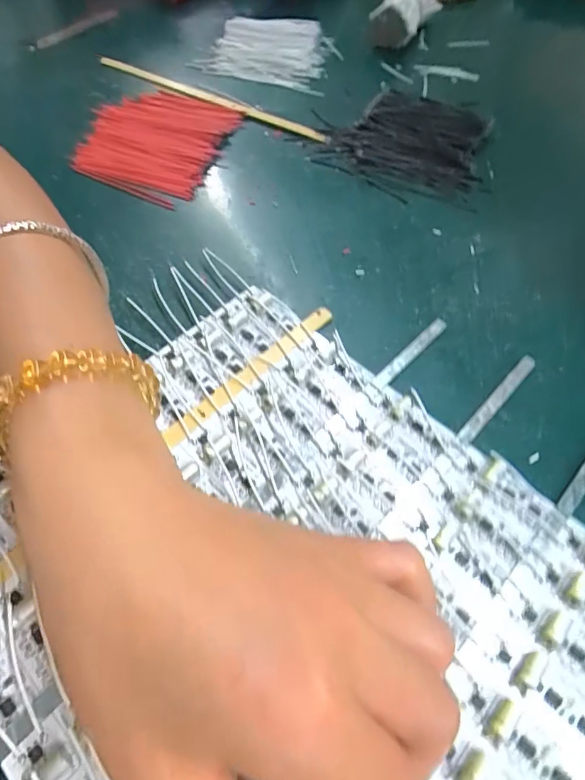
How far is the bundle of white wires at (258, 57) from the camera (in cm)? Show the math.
Edge pixels: (192, 65), (341, 56)
Real span ≈ 11.9 cm
Span in pixels = √((341 − 192)² + (65 − 56)²) = 149 px
Focal length ≈ 460 px
Distance = focal length × real span / span in pixels = 460 × 11.9 / 149 = 36.7 cm
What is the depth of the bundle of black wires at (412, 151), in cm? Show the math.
Edge pixels: (325, 141), (480, 180)
Real span ≈ 10.6 cm
Span in pixels = √((480 − 325)² + (180 − 141)²) = 160 px
Distance = focal length × real span / span in pixels = 460 × 10.6 / 160 = 30.5 cm
